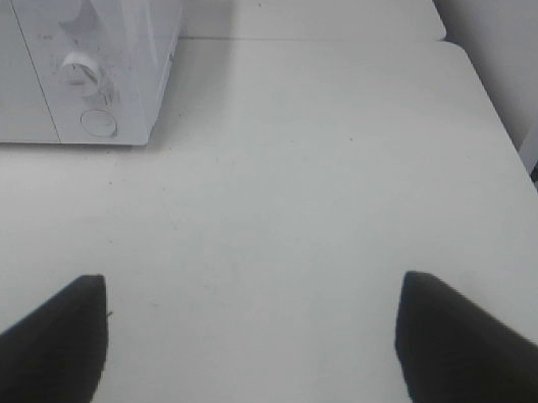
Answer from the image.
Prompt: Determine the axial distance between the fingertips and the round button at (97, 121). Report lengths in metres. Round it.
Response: 0.41 m

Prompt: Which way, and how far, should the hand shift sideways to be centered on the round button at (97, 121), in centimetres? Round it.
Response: 15 cm left

